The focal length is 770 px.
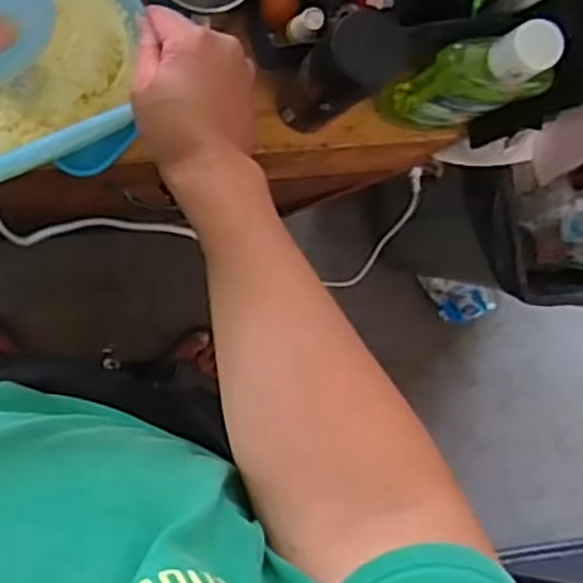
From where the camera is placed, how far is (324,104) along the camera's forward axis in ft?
1.792

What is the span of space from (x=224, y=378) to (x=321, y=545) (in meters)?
0.109

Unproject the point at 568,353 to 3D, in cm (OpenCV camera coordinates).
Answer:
(50.6, 11.6, 160.2)

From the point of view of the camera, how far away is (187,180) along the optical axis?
0.467 m

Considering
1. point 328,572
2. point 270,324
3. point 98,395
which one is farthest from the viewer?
point 98,395

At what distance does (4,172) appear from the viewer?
533 mm

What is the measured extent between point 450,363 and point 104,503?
52.49 inches

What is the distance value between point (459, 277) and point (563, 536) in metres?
0.555

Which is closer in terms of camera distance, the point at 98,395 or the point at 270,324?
the point at 270,324

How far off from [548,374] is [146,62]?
1287mm

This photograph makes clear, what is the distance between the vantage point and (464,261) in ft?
4.879

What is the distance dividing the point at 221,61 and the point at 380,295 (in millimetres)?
1115

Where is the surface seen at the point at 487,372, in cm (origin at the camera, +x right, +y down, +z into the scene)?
(36.3, 15.5, 160.3)

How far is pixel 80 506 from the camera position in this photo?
12.26 inches

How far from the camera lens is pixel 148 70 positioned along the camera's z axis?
1.600 ft

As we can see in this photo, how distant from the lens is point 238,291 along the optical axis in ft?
1.427

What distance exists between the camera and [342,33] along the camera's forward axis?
0.486 meters

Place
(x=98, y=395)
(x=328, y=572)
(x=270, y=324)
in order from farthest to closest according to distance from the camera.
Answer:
1. (x=98, y=395)
2. (x=270, y=324)
3. (x=328, y=572)

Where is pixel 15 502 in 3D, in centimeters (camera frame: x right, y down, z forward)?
(-11.3, 8.7, 30.2)

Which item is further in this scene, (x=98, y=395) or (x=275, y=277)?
(x=98, y=395)

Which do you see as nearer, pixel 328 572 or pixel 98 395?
pixel 328 572

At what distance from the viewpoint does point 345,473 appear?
14.72 inches

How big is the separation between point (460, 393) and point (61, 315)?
79.4 cm
